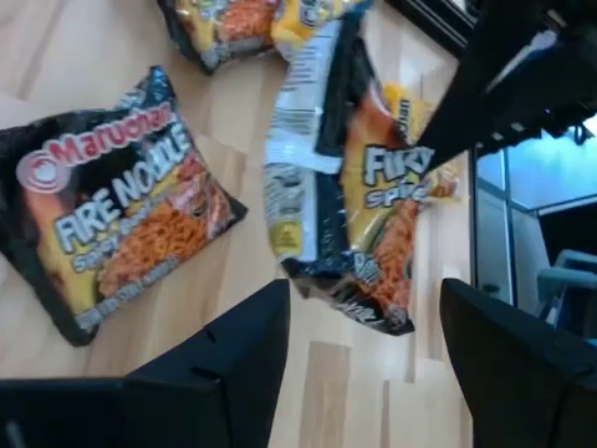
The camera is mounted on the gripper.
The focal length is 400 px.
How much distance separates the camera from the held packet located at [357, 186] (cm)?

~16 cm

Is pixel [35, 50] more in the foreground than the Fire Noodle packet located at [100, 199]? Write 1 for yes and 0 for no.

0

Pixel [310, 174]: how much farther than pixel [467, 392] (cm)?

~7 cm

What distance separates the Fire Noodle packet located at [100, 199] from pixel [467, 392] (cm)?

~22 cm

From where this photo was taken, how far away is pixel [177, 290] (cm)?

~30 cm

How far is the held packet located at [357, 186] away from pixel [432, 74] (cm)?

~48 cm

